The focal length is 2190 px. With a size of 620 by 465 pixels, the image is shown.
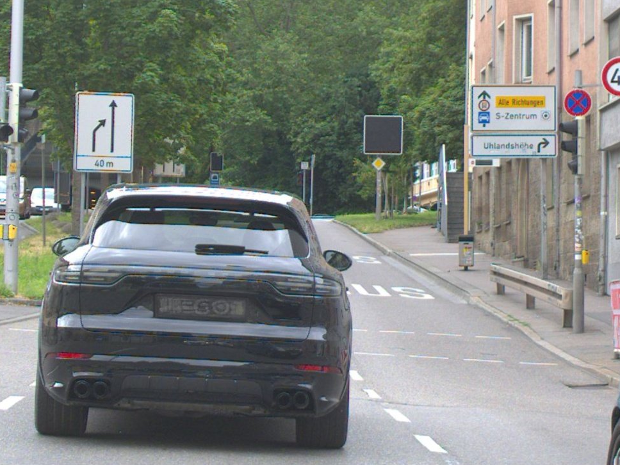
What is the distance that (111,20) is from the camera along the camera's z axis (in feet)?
167

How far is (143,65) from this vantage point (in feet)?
164

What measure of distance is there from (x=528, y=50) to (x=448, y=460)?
1494 inches

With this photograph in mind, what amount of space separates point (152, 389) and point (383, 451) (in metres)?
2.02

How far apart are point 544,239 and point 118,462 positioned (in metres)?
40.9

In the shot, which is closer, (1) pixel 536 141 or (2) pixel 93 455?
(2) pixel 93 455

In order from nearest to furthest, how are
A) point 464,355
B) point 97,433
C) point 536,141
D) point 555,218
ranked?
point 97,433
point 464,355
point 536,141
point 555,218

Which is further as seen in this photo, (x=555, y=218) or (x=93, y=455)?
(x=555, y=218)

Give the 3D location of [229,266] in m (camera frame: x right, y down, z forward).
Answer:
(-0.47, 0.19, 12.67)

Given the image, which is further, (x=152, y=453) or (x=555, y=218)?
(x=555, y=218)

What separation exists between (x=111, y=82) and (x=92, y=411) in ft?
118

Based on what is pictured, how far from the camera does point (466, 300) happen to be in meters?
41.3

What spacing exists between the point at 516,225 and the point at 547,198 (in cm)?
668

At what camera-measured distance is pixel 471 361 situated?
27623mm

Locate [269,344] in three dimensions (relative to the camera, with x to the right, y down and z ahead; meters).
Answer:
(-0.23, 0.65, 12.78)

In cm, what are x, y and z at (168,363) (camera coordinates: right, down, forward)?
(-82, 75, 1269)

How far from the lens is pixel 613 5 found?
143ft

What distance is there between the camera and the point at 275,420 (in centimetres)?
1350

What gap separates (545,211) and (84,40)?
12304 mm

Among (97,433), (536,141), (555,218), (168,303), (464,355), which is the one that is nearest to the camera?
(168,303)

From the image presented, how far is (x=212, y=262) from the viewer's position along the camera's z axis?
12852 mm

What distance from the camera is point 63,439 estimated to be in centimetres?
1343

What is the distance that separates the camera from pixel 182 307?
12.8m
